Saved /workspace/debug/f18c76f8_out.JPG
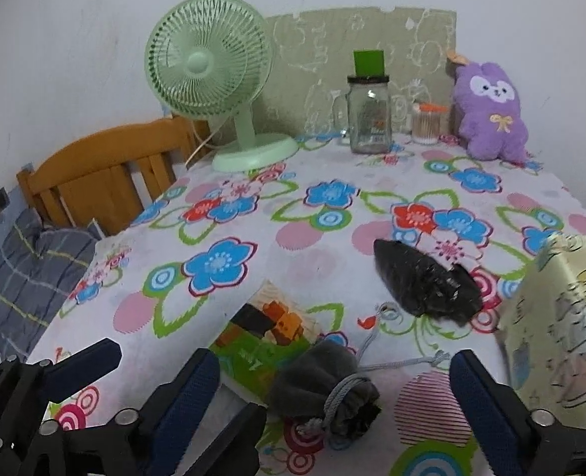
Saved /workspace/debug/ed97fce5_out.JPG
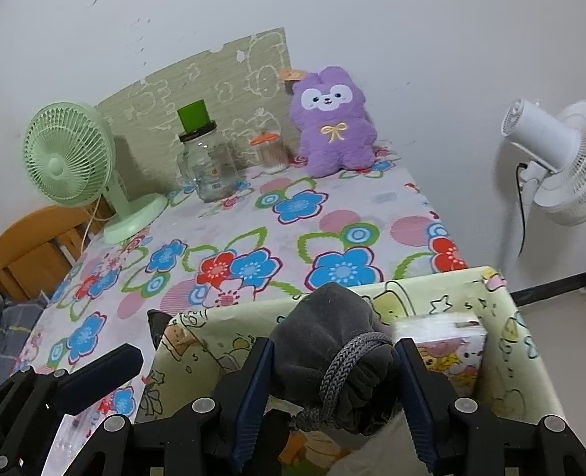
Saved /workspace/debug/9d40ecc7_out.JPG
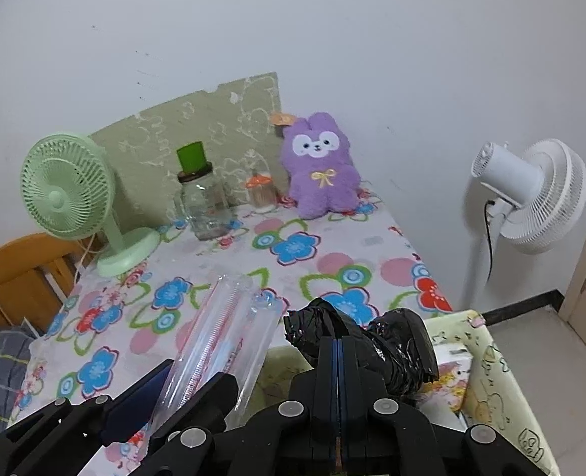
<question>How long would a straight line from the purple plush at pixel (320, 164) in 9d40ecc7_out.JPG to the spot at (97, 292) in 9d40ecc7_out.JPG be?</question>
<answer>51.7 centimeters</answer>
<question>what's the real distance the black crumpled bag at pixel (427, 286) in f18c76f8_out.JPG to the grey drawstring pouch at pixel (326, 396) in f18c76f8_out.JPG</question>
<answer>10.5 centimeters</answer>
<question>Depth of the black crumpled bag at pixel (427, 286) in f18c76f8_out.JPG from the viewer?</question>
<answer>20.0 centimeters</answer>
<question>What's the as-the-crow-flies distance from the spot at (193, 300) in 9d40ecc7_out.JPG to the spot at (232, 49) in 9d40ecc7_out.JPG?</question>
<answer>49.7 centimeters</answer>
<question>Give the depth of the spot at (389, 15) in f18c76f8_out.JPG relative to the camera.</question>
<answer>47.6 centimeters</answer>
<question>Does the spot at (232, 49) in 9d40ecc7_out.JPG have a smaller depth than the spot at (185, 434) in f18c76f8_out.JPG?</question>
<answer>No</answer>
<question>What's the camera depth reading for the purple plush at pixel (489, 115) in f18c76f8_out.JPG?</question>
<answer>42.7 centimeters</answer>
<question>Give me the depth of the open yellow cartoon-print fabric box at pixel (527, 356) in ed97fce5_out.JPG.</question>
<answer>9.7 centimeters</answer>
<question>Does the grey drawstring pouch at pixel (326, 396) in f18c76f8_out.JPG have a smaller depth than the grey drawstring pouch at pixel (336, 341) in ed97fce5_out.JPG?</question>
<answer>No</answer>
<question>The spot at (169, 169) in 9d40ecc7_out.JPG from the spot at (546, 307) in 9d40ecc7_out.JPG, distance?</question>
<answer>154.6 centimeters</answer>
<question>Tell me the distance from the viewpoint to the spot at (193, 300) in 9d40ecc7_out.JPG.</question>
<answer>44.9 centimeters</answer>
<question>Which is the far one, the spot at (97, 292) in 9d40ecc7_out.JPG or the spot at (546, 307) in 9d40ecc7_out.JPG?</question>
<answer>The spot at (546, 307) in 9d40ecc7_out.JPG</answer>
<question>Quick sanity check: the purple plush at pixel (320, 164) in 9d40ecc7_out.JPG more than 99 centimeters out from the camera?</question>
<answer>No</answer>
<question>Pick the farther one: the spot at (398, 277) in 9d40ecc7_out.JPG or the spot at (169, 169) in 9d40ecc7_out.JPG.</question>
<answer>The spot at (169, 169) in 9d40ecc7_out.JPG</answer>
